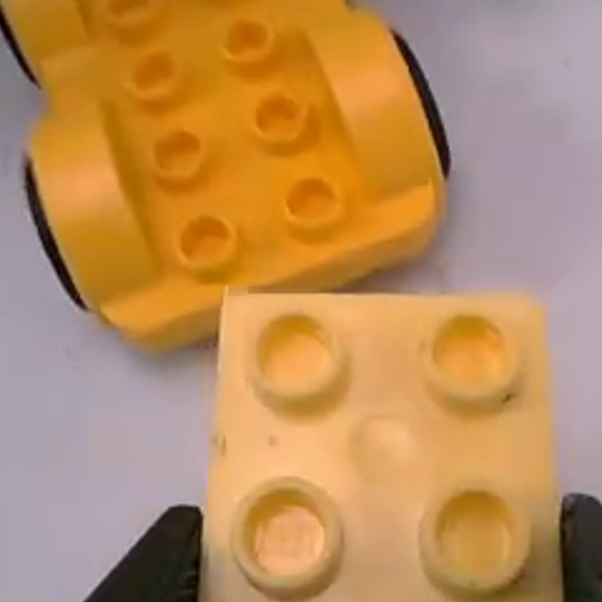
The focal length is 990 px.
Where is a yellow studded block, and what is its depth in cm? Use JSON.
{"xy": [382, 593], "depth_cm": 8.5}
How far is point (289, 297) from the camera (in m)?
0.097
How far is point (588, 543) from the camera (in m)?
0.082
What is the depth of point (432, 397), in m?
0.093
